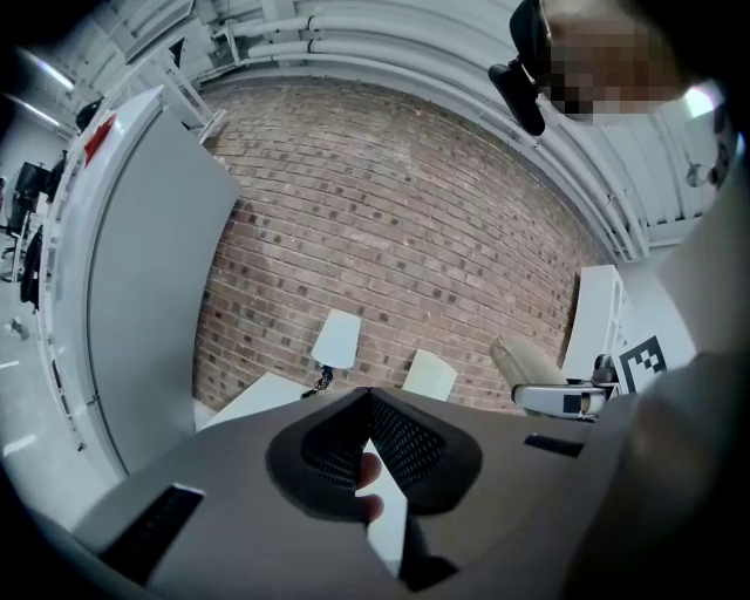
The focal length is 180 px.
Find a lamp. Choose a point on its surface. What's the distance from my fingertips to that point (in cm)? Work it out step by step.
Where the fingertips would meet: at (385, 381), depth ~ 11.0 cm
Lamp: at (339, 341), depth ~ 57.5 cm
Ahead = object depth - fingertip depth = 57.5 - 11.0 = 46.5 cm
Right of the fingertips ~ -12.3 cm
Down from the fingertips ~ 8.5 cm
Straight-line distance = sqrt(ahead**2 + right**2 + down**2) = sqrt(46.5**2 + (-12.3)**2 + 8.5**2) = 48.8 cm
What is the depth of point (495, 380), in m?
0.83
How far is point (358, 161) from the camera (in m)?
0.73
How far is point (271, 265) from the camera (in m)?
0.70
